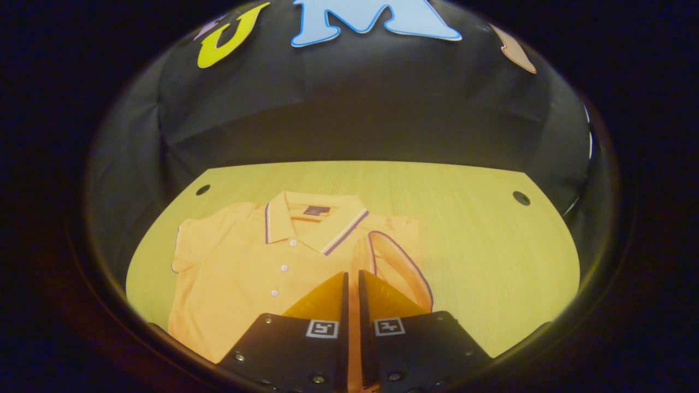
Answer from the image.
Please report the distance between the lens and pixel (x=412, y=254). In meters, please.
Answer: About 0.204 m.
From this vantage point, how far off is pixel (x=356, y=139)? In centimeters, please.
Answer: About 37.3 cm.
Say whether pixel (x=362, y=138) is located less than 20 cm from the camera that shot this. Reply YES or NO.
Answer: NO.
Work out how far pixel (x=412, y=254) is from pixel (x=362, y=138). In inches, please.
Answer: About 11.5 in.
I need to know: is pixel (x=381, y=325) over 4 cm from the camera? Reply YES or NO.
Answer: YES.
